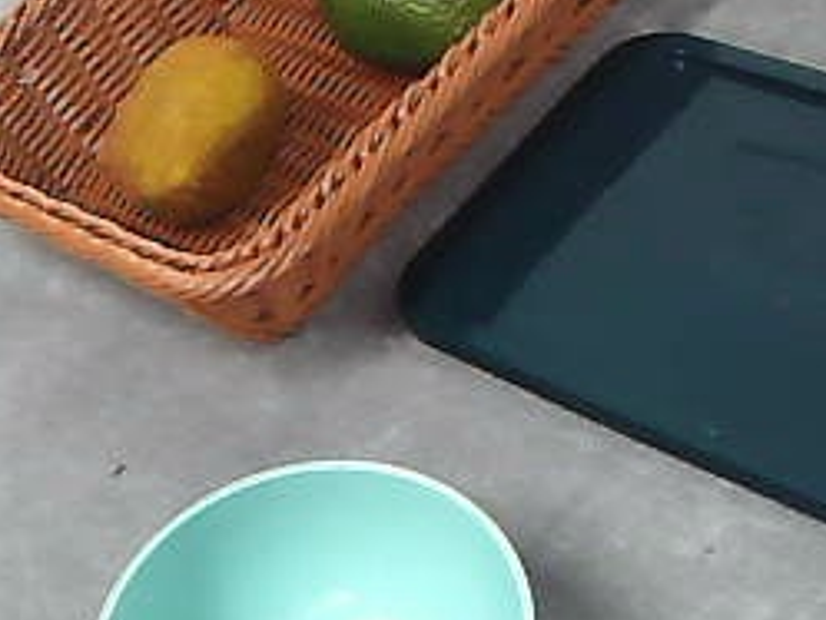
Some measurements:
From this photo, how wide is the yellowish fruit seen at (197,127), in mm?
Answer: I'd say 57 millimeters.
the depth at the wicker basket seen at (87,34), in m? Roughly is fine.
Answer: The depth is 0.59 meters.
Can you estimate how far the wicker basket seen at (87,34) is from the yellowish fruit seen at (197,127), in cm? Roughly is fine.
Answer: Around 10 centimeters, point to point.
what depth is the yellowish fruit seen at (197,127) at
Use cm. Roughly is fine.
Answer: I'd say 52 centimeters.
